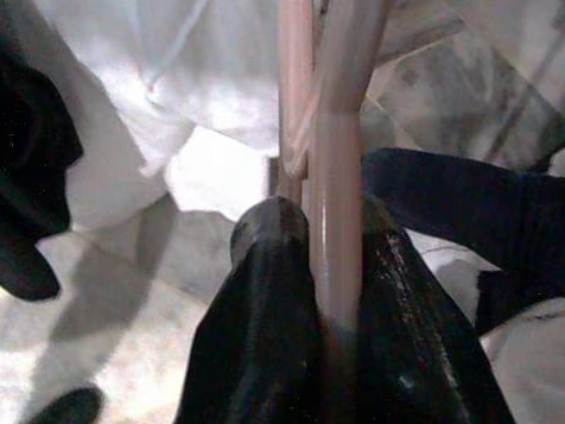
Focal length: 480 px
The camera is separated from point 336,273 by 6.5 centimeters.
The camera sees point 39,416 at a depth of 66.2 centimeters.
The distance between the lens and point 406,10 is 89.1 centimeters.
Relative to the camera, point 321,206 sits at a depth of 6.8 centimeters.
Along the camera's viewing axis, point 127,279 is 73.1 centimeters out.
